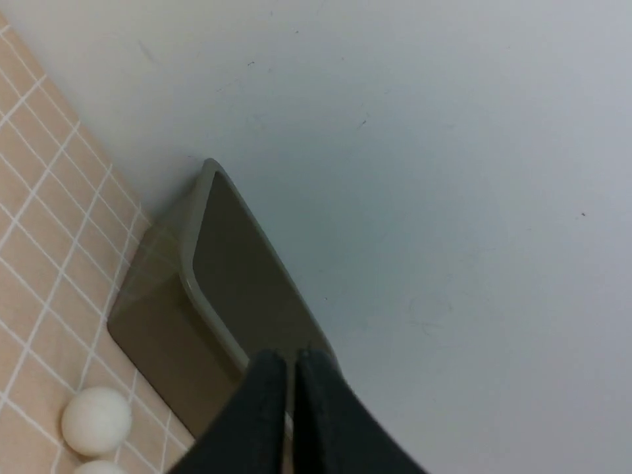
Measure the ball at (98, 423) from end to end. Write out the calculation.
Physical span ≈ 3.9 cm
Opposite edges: (73, 398), (119, 444)
Span in pixels = √((119 − 73)² + (444 − 398)²) = 65 px
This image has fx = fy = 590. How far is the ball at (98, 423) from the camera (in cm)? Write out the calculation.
Distance = focal length × physical span / span in pixels = 590 × 3.9 / 65 = 35.4 cm
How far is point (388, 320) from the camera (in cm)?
69.8
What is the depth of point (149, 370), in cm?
45.7
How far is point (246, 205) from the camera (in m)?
0.606
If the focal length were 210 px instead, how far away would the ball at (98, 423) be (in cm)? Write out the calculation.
Distance = focal length × physical span / span in pixels = 210 × 3.9 / 65 = 12.6 cm
